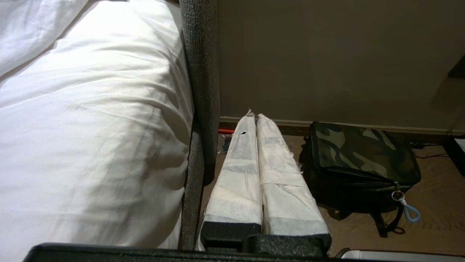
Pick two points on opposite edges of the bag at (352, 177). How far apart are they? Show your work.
Physical size ≈ 29.2 cm
Opposite edges: (337, 209), (376, 130)
Apparent size = √((376 − 337)² + (209 − 130)²) = 88 px
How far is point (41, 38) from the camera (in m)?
0.314
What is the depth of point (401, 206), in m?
0.660
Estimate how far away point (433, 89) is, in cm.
78.4
